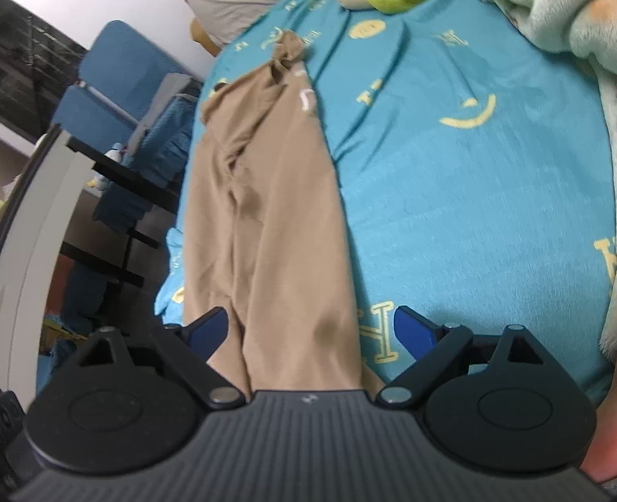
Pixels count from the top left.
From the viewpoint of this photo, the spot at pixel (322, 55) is 0.399 meters away.
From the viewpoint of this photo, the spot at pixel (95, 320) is 1.284 meters away.
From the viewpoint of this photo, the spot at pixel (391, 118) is 0.262 meters away.
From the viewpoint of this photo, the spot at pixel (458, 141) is 0.209 meters away.
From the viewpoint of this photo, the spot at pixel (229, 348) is 0.256 meters away.
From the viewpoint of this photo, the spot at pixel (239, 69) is 0.614 meters away.
